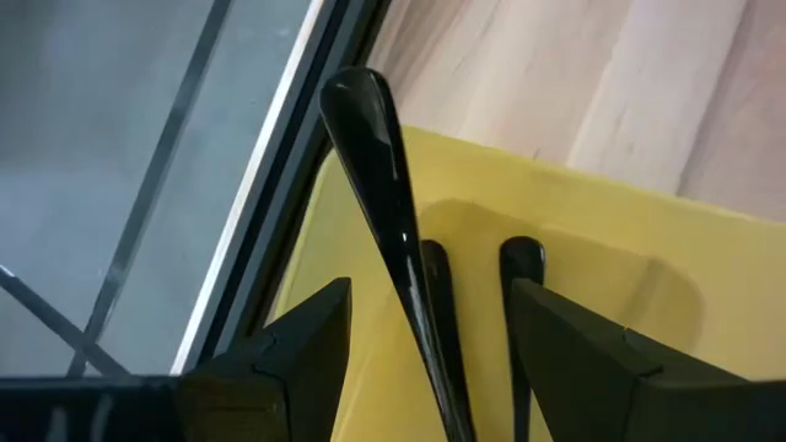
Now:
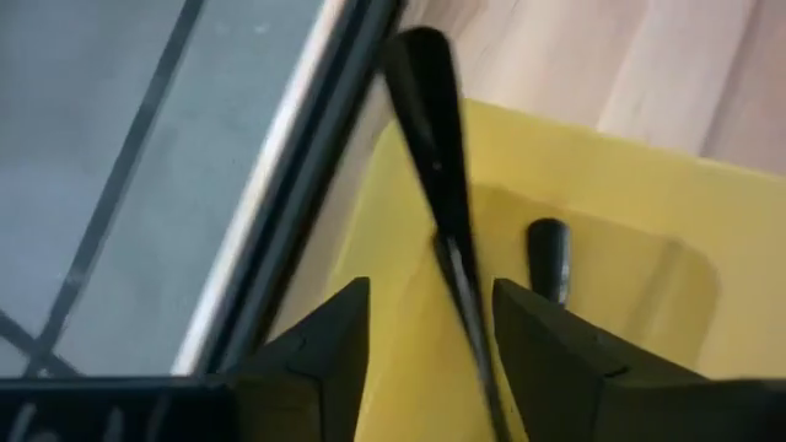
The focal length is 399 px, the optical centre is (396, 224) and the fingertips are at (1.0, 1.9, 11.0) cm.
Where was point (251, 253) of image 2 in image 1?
[236, 255]
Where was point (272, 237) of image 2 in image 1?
[256, 240]
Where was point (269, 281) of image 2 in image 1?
[256, 279]
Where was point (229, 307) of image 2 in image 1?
[217, 305]
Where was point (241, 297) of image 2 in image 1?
[229, 297]
